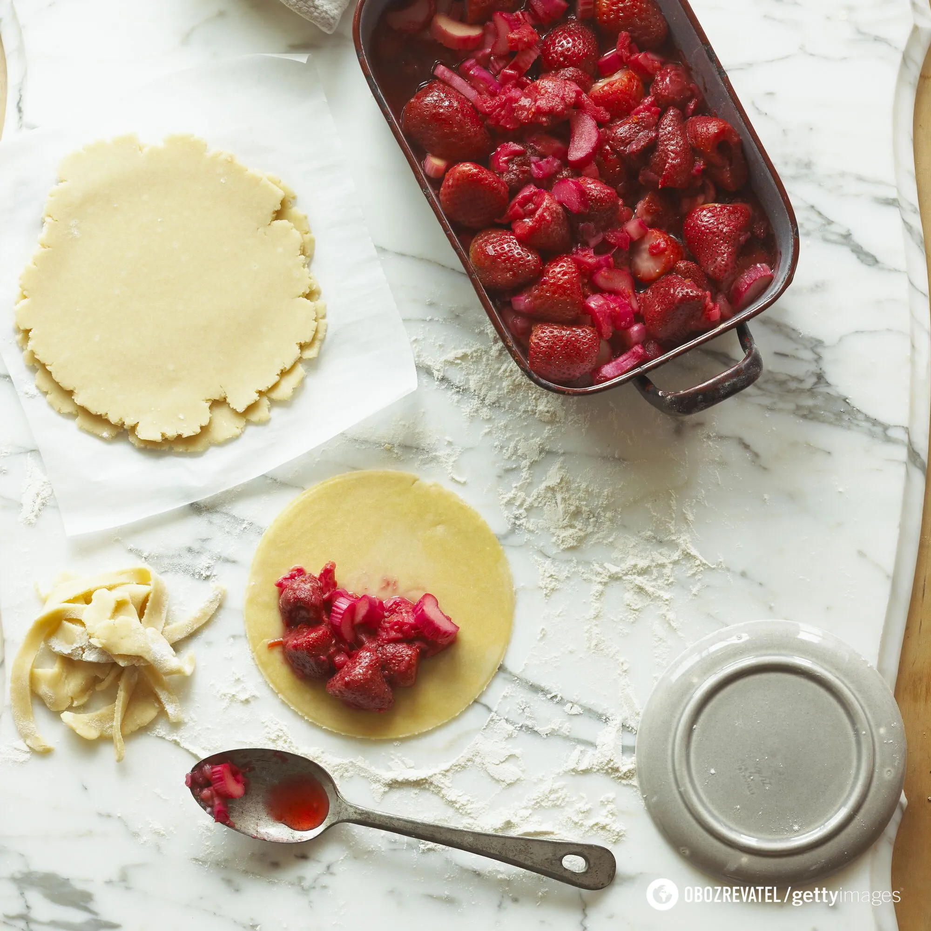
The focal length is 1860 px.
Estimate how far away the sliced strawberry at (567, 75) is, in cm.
106.8
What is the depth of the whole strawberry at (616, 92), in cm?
106.5
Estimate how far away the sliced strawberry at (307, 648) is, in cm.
108.0
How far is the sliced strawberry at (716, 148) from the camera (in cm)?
105.4
